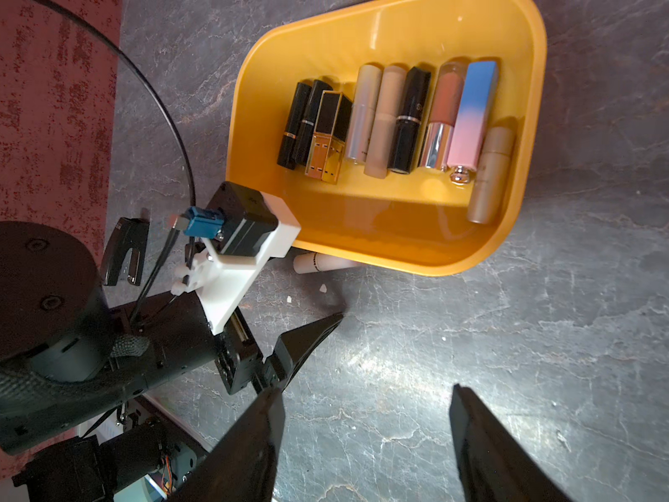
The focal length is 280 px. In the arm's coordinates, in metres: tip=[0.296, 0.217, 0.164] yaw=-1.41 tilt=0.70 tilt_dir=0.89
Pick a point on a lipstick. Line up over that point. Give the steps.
Lipstick: pixel (303, 89)
Going straight down, the gripper lands at: (458, 319)
Gap right in the image: about -0.141 m
Gap up in the image: about 0.201 m
Image right, in the arm's axes = (cos(yaw), sin(yaw)) = (cos(-1.41), sin(-1.41)) = (0.160, -0.987)
Image up, in the arm's axes = (-sin(yaw), cos(yaw)) = (0.987, 0.160)
Move = gap right * image right + gap up * image up = -0.141 * (0.160, -0.987) + 0.201 * (0.987, 0.160) = (0.176, 0.171) m
Target = tip + move = (0.296, 0.217) + (0.176, 0.171) = (0.472, 0.388) m
Length of the move = sqrt(0.176^2 + 0.171^2) = 0.245 m
Already lined up (within 0.02 m)? 0.245 >= 0.02, so no
